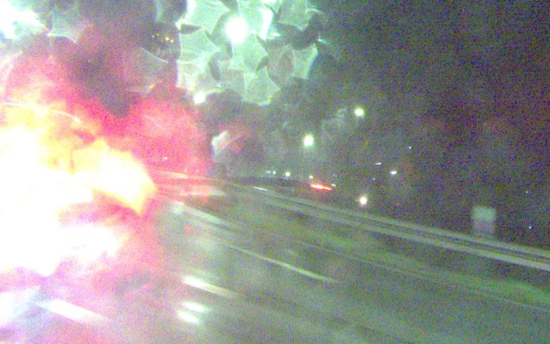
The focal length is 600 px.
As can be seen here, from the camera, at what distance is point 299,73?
115 ft

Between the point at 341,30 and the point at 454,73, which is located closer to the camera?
the point at 454,73

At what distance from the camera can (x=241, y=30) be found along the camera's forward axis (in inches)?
1333

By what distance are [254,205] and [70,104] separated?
10934 millimetres

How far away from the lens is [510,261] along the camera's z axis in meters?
9.19

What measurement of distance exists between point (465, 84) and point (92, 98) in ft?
49.6

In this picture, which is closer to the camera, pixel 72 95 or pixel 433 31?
pixel 72 95

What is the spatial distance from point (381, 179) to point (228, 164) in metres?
15.4

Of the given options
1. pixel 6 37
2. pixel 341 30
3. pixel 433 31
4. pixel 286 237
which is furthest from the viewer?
pixel 341 30

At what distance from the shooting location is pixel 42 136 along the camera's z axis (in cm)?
485

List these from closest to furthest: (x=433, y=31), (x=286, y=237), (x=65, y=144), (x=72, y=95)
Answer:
(x=65, y=144) < (x=72, y=95) < (x=286, y=237) < (x=433, y=31)

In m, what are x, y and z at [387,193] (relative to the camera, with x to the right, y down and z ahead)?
(3.60, 0.68, 18.97)

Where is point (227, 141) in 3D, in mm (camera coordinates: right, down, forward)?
(-2608, -1664, 33834)

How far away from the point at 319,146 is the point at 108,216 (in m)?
21.2

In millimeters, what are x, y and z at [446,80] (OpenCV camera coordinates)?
(5261, -2702, 17932)

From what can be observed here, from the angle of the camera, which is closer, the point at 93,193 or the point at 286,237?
the point at 93,193

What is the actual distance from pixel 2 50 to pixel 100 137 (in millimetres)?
2311

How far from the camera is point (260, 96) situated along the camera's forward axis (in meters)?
43.0

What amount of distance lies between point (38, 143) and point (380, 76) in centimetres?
2130

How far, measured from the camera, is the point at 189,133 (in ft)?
94.2

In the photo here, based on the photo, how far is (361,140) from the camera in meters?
28.6

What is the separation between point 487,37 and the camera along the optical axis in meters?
20.8

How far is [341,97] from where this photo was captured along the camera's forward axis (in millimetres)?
27709
